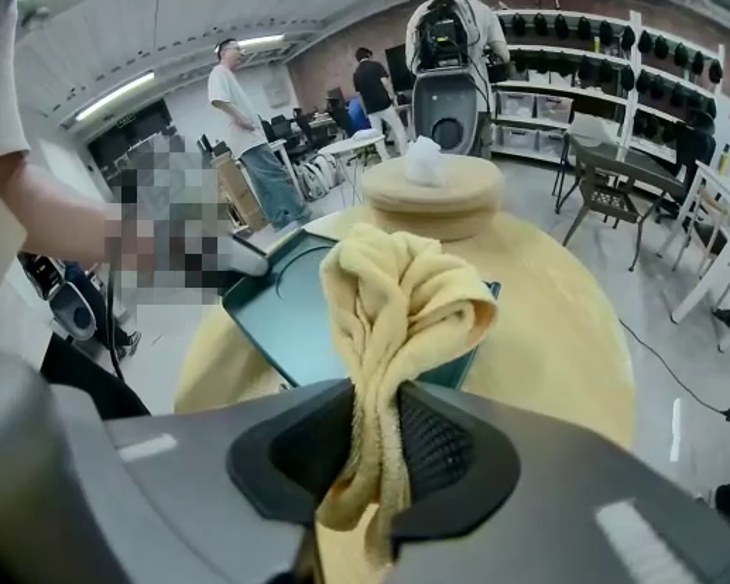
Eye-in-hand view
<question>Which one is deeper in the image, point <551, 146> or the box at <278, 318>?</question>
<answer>Point <551, 146></answer>
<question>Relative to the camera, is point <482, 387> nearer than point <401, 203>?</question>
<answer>Yes</answer>
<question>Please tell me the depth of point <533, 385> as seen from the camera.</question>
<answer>152 millimeters</answer>
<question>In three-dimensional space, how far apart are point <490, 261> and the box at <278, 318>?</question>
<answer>264 millimeters</answer>
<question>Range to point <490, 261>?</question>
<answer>254 millimeters</answer>
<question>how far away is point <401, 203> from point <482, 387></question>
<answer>229 millimeters</answer>
